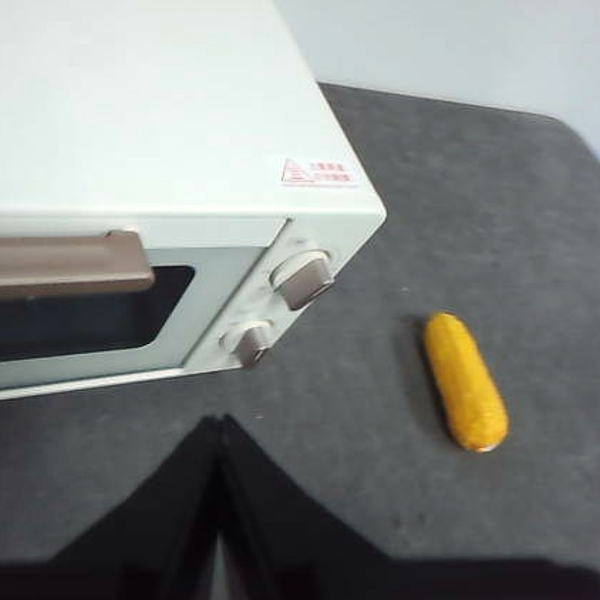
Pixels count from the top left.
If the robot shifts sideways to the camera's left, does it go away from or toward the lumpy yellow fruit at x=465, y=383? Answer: away from
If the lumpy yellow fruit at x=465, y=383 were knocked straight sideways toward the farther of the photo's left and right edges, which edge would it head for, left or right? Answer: left
